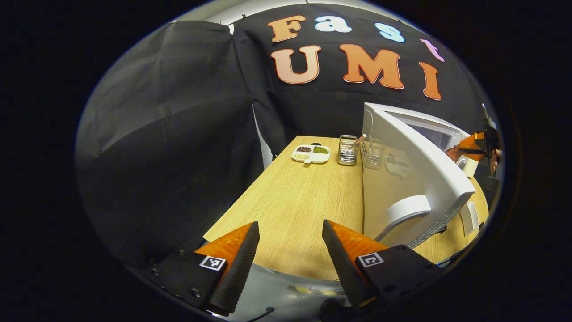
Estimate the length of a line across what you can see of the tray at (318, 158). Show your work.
True span: about 17.2 cm
Edge pixels: (292, 154), (330, 154)
Span in the image = 330 - 292 = 38 px
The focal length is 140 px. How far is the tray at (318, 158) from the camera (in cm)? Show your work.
Depth = focal length * true span / span in the image = 140 * 17.2 / 38 = 63.4 cm
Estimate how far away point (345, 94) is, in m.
0.691
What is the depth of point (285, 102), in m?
0.897
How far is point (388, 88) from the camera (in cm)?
54.0
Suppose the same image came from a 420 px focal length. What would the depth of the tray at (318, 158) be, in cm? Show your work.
Depth = focal length * true span / span in the image = 420 * 17.2 / 38 = 190.1 cm
